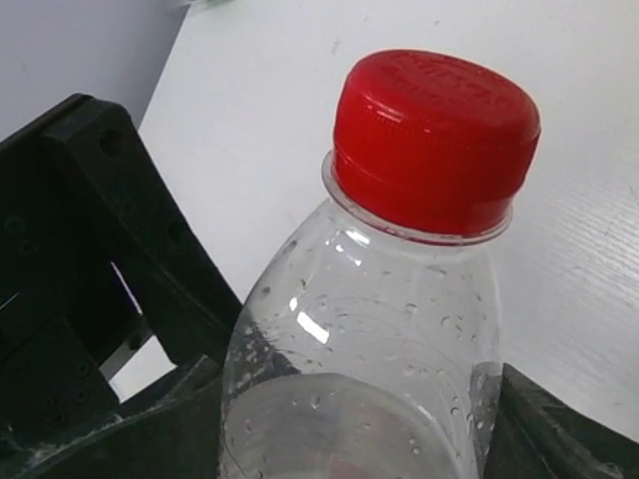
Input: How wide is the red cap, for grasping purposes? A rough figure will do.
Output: Around 32 mm, I'd say.
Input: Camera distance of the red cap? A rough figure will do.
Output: I'd say 93 mm.
